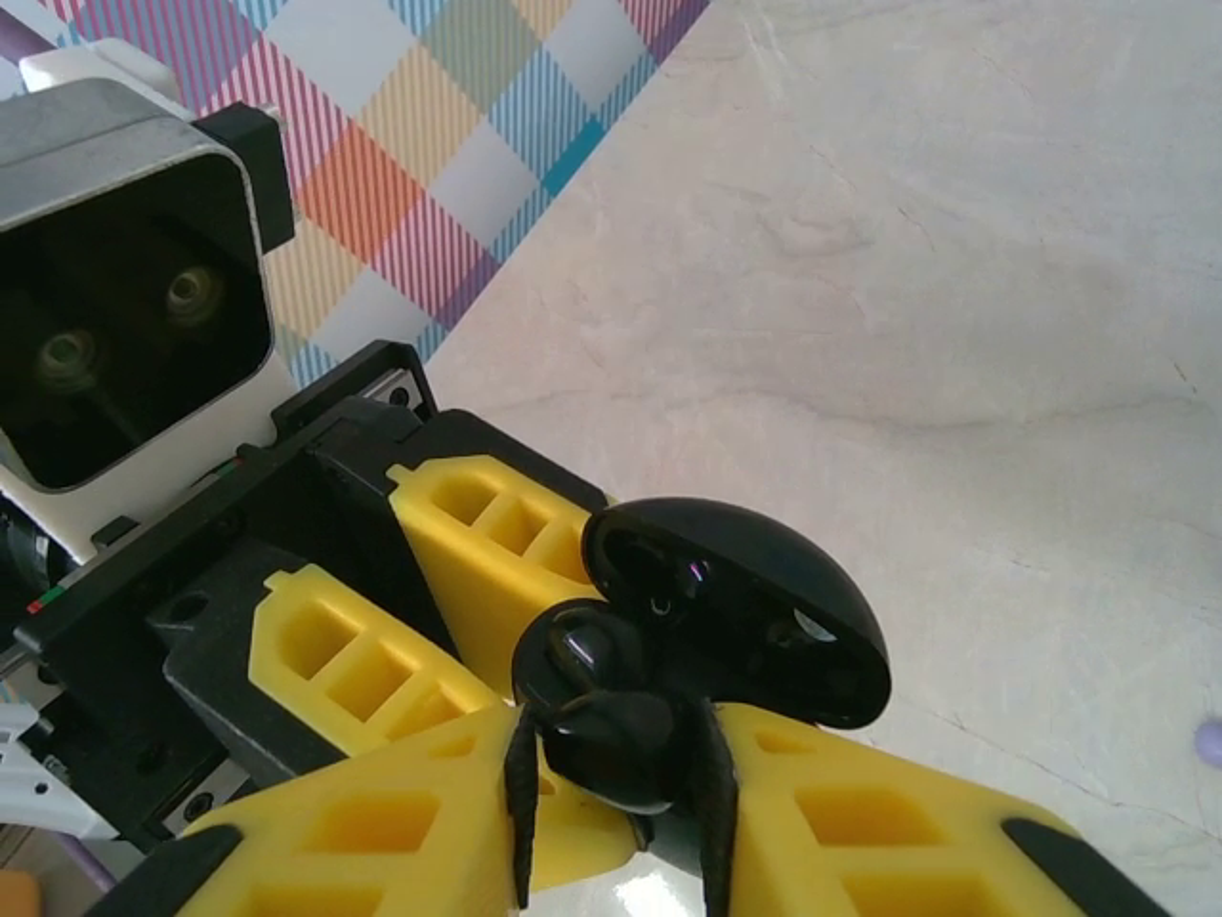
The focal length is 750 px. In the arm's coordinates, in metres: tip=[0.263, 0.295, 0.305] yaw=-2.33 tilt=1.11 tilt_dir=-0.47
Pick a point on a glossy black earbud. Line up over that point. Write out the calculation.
Glossy black earbud: pixel (617, 744)
Spot straight below the gripper: (614, 744)
Error right in the image ≈ 0.004 m
Error up in the image ≈ -0.002 m
Image right, in the arm's axes = (cos(yaw), sin(yaw)) = (cos(-2.33), sin(-2.33)) = (-0.688, -0.725)
Image up, in the arm's axes = (-sin(yaw), cos(yaw)) = (0.725, -0.688)
Move = error right * image right + error up * image up = 0.004 * (-0.688, -0.725) + (-0.002) * (0.725, -0.688) = (-0.004, -0.002) m
Goal = tip + move = (0.263, 0.295) + (-0.004, -0.002) = (0.259, 0.293) m
Distance to move = sqrt((-0.004)^2 + (-0.002)^2) = 0.004 m
Lined up before the move (within 0.02 m)? 0.004 < 0.02, so yes
